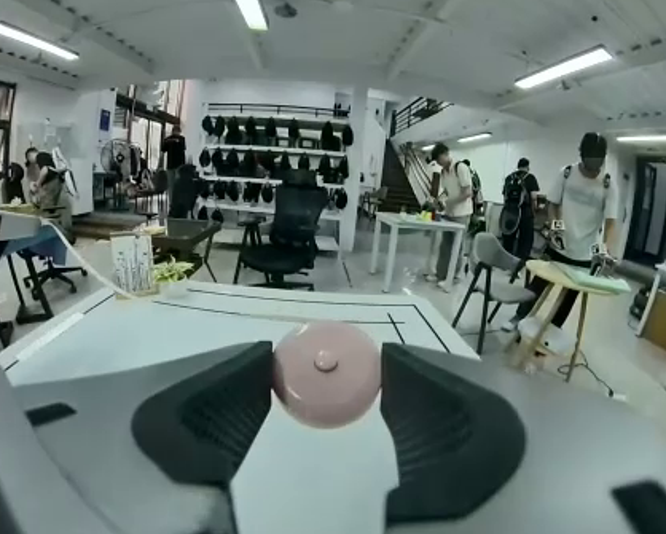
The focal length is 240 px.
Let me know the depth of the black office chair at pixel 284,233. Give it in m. Maybe 2.15 m.
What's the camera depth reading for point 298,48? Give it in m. Somewhere near 2.47 m.
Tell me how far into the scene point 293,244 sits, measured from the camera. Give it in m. It's about 2.25 m away.
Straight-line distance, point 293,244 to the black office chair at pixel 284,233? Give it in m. Looks like 0.16 m.
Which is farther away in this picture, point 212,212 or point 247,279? Point 212,212 lies farther out.
